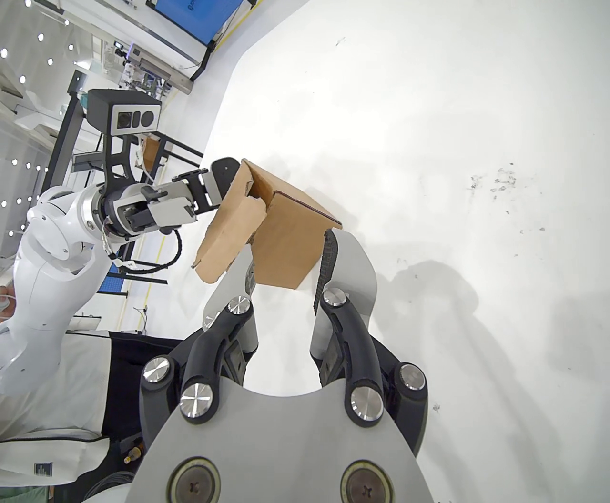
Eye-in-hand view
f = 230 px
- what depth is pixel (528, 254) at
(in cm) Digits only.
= 11.4
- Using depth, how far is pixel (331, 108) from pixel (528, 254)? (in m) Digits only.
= 0.230
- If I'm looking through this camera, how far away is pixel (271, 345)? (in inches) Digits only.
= 9.8
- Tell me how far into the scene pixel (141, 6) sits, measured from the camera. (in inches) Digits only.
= 111.3
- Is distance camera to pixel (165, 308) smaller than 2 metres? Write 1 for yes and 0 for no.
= 0
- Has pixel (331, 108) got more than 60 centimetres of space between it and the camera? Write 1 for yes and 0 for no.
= 0
